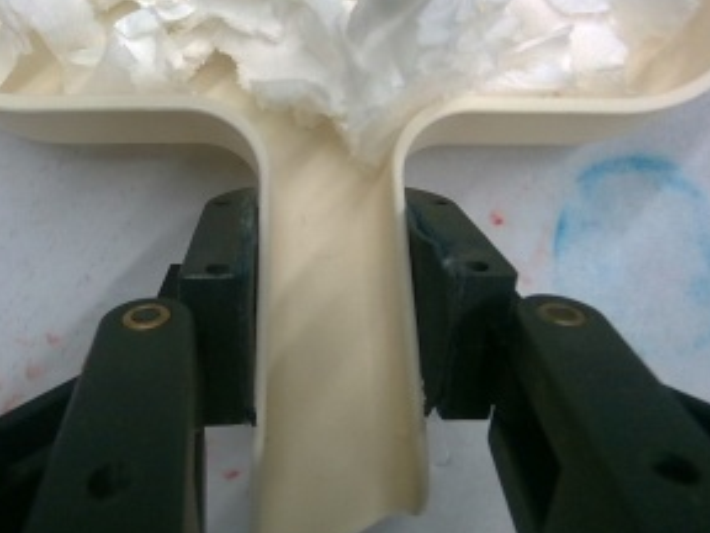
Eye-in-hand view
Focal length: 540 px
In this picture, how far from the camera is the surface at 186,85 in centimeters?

Approximately 10.0 cm.

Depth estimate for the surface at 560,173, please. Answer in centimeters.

Roughly 13.5 cm.

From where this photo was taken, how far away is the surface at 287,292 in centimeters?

Approximately 9.7 cm.

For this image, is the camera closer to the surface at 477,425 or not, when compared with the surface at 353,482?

no

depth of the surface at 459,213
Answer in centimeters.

The surface at 459,213 sits about 9.2 cm away.

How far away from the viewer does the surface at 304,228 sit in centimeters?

Somewhere near 9.9 cm.

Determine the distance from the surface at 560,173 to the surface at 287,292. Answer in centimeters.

About 7.7 cm apart.

